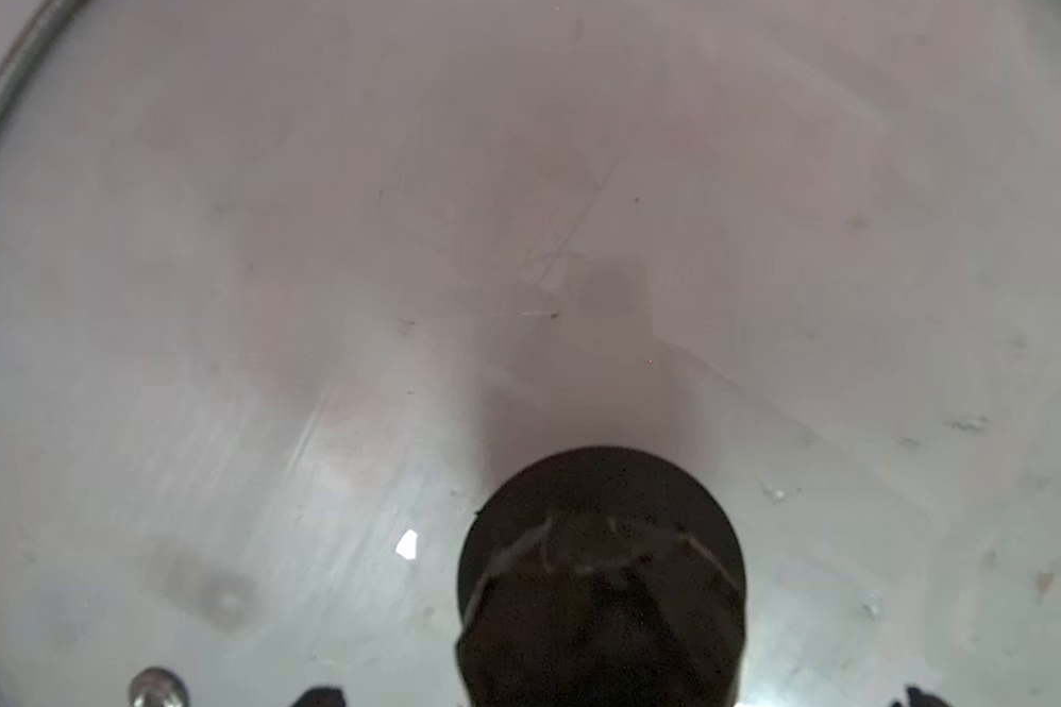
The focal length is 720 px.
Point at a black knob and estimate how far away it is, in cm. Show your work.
Position in the image: (600, 633)
Endpoints: (457, 638), (745, 642)
Size in pixels = √((745 − 457)² + (642 − 638)²) = 288 px
Real size ≈ 3.7 cm
Distance from the camera = focal length × real size / size in pixels = 720 × 3.7 / 288 = 9.2 cm
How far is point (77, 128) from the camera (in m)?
0.125
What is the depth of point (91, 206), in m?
0.127
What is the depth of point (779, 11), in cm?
12.5
